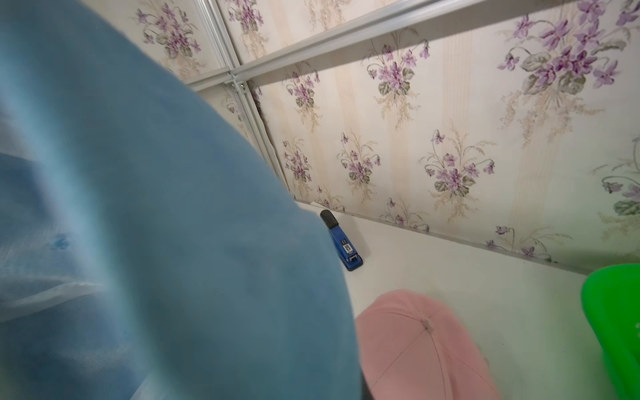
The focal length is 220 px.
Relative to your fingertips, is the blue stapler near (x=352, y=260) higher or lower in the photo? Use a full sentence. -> The blue stapler near (x=352, y=260) is higher in the photo.
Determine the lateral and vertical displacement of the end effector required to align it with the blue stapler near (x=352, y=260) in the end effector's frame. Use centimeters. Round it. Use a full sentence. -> To center the blue stapler near (x=352, y=260) on the tool axis, the gripper moves 6 centimeters right and 23 centimeters down.
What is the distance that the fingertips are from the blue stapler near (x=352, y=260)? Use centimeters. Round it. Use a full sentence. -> The gap between the jaw tips and the blue stapler near (x=352, y=260) is about 38 centimeters.
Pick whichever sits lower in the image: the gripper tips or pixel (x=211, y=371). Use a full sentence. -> Pixel (x=211, y=371) is lower in the image.
